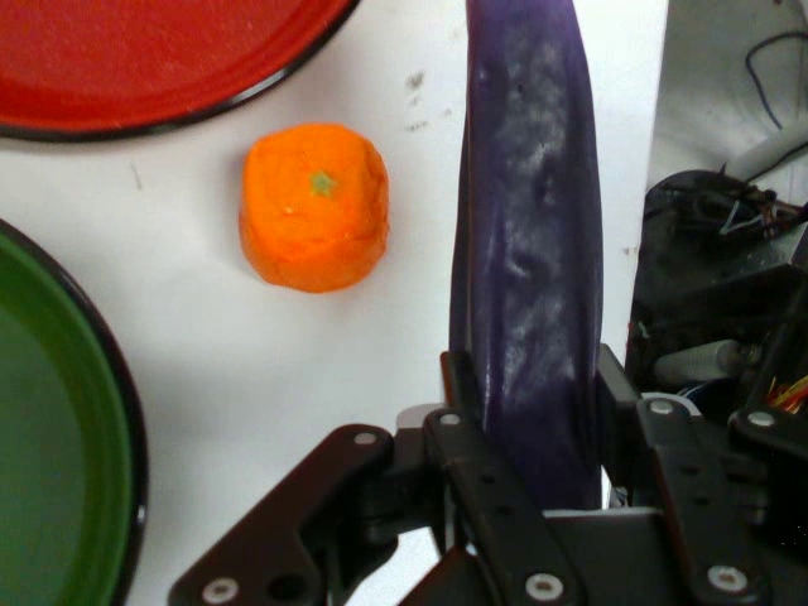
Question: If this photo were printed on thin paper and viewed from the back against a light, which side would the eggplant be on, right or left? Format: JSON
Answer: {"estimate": "left"}

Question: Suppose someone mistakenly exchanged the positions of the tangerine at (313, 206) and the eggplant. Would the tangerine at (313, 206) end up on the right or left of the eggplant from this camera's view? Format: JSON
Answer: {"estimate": "right"}

